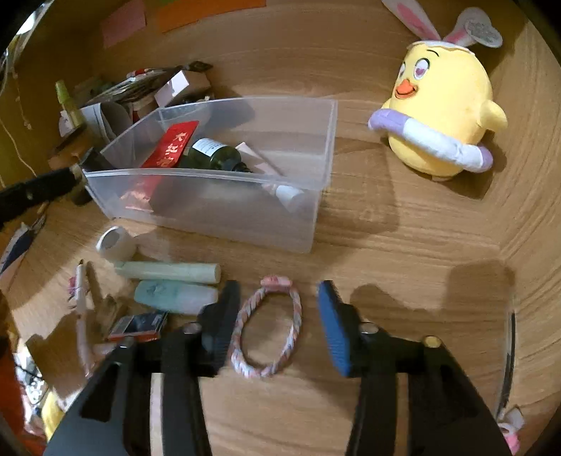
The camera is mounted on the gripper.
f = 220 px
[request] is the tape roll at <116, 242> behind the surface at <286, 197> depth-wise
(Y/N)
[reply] Y
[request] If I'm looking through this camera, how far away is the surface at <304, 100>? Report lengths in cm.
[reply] The surface at <304, 100> sits about 21.8 cm away.
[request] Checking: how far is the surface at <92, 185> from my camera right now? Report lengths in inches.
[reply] I'd estimate 6.7 in.
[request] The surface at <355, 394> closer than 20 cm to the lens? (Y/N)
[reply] Y
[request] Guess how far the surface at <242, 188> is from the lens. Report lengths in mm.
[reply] The surface at <242, 188> sits about 131 mm away.
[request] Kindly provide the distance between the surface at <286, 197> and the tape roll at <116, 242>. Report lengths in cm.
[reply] It comes to 16.8 cm.
